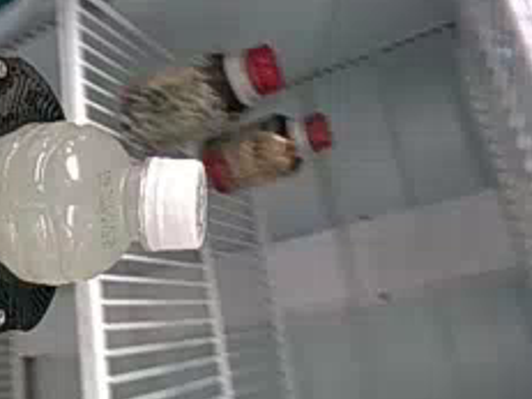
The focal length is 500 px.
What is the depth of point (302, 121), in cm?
49.8
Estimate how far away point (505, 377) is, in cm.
51.2
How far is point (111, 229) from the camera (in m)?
0.160
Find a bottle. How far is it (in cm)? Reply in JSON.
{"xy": [190, 98], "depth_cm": 38.0}
